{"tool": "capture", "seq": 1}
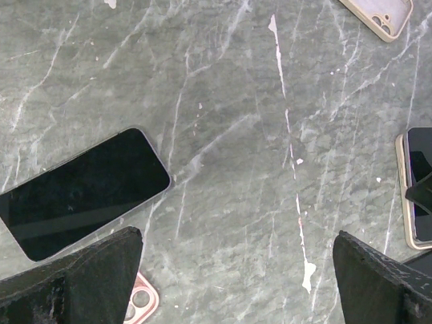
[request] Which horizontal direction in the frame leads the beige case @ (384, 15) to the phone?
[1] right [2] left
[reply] 2
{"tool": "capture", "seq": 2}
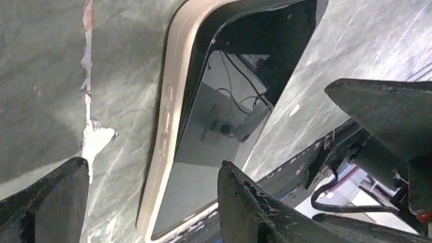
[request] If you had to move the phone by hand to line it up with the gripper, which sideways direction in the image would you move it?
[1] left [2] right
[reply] 1
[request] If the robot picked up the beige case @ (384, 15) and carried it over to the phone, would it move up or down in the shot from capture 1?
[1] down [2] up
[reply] 1
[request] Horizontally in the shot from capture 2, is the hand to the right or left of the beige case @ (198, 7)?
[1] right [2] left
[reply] 2
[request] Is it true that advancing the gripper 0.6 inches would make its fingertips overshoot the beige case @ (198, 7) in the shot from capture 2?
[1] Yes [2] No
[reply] 2
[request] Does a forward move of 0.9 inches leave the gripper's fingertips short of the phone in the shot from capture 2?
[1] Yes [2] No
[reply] 1
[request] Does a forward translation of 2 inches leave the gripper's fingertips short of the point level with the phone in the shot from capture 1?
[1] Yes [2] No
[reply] 1
